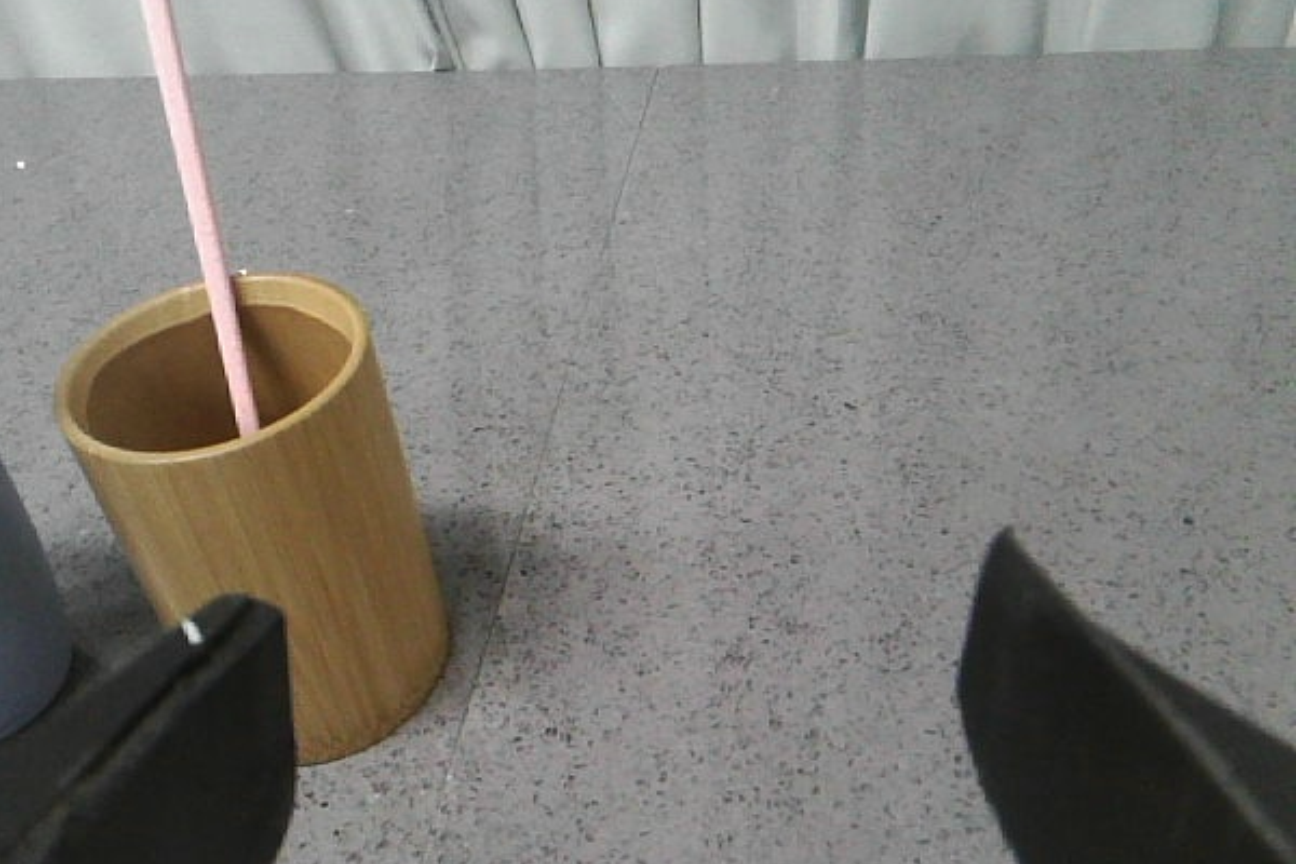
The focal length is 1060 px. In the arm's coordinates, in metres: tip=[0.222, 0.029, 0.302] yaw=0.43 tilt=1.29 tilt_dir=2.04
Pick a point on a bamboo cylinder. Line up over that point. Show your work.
Bamboo cylinder: at (294, 515)
Spot straight below the gripper: below the image
Error right in the image ~ -0.093 m
Error up in the image ~ 0.123 m
Image right, in the arm's axes = (cos(yaw), sin(yaw)) = (cos(0.43), sin(0.43)) = (0.909, 0.417)
Image up, in the arm's axes = (-sin(yaw), cos(yaw)) = (-0.417, 0.909)
Move = error right * image right + error up * image up = -0.093 * (0.909, 0.417) + 0.123 * (-0.417, 0.909) = (-0.136, 0.073) m
Target = tip + move = (0.222, 0.029) + (-0.136, 0.073) = (0.086, 0.102) m
Distance to move = sqrt((-0.136)**2 + 0.073**2) = 0.154 m
Lined up before the move (within 0.02 m)? 0.154 >= 0.02, so no
